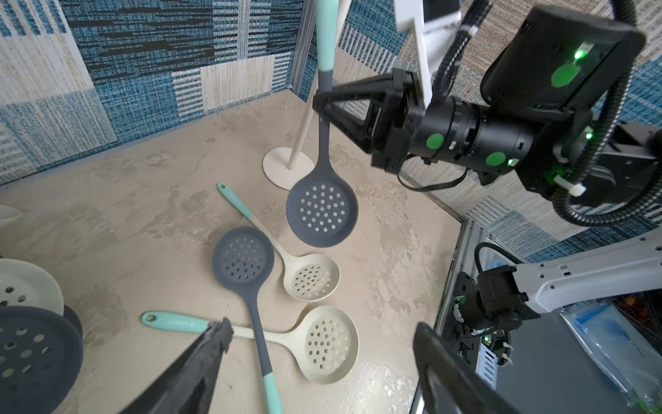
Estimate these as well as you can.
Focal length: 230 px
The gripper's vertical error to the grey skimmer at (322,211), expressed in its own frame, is 0.079 metres down.
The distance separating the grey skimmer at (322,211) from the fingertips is 0.250 metres.
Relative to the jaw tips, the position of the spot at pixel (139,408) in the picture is lower.
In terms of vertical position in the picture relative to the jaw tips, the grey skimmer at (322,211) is further up.
